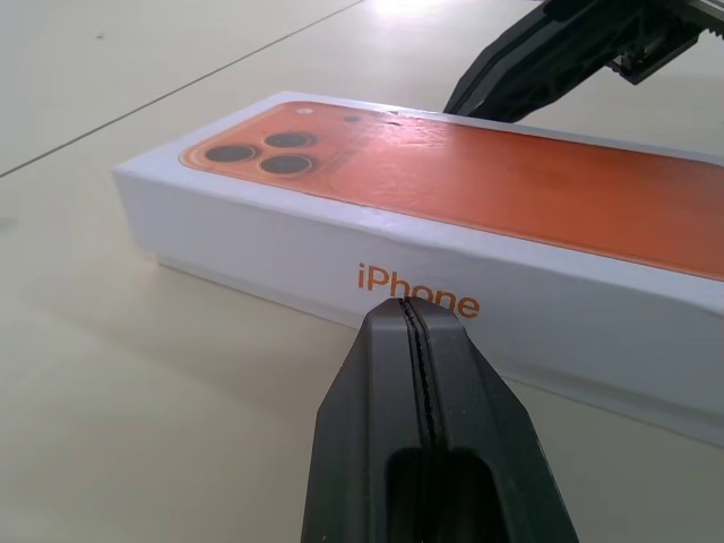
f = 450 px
1. Is the spot at (490, 406) at less than 3 centimeters from the camera? Yes or no?
no
2. What's the camera depth reading for the spot at (353, 239) in centimetres?
10.1 centimeters
3. Depth of the box at pixel (453, 255) from the viewer in centimetres?
9.3 centimeters
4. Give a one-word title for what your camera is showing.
Packaging
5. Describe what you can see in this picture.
A white iPhone box with an orange phone pictured on its lid lies on a pale surface, with a dark closed gripper in front of it and another dark robotic part behind it.
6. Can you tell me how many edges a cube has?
A cube has 12 edges.
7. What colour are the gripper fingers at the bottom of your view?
The gripper fingers are black.
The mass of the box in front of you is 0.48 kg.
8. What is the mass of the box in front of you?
The box has a mass of 0.48 kg.
